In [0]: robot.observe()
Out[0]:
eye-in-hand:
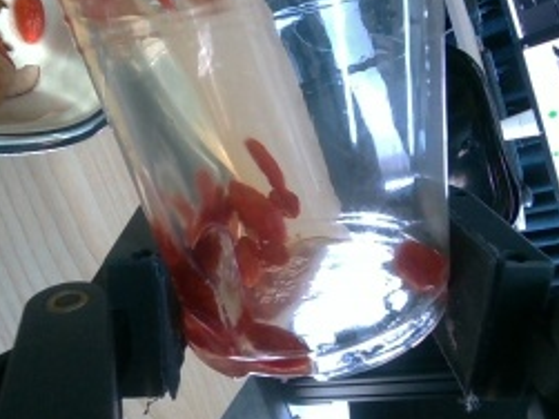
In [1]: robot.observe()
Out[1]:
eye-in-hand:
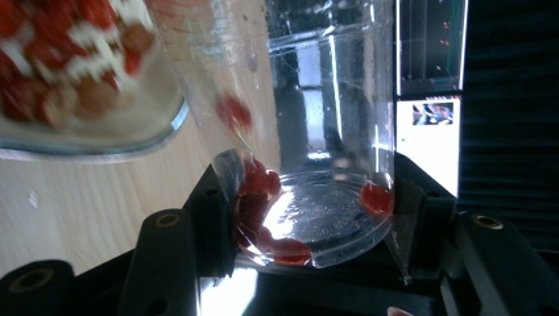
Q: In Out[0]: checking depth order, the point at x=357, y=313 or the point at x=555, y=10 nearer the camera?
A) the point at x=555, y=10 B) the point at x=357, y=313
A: B
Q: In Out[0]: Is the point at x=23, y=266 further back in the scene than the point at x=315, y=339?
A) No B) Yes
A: B
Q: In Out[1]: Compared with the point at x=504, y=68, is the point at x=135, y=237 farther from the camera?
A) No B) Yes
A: A
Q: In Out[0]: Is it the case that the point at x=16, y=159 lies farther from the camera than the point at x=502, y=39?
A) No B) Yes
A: A
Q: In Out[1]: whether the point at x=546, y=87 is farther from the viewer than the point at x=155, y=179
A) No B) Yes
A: B
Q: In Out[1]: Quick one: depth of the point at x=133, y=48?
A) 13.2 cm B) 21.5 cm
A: A
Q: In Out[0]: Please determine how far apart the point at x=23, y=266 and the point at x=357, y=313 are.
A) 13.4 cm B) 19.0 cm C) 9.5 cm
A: B
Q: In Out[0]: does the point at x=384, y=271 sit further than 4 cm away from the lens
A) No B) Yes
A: B
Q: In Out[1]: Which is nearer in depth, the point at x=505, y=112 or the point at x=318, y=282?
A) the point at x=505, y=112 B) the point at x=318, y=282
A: B
